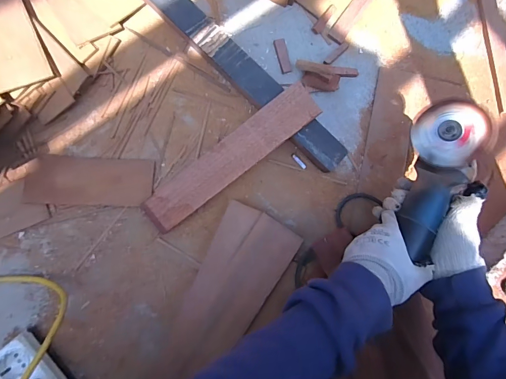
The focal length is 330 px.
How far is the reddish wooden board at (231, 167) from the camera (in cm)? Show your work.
Edges: (150, 219), (311, 95)
Actual size ≈ 33.0 cm
Size in pixels = √((311 - 150)² + (219 - 95)²) = 203 px
Distance from the camera = focal length · actual size / size in pixels = 330 · 33.0 / 203 = 53.6 cm
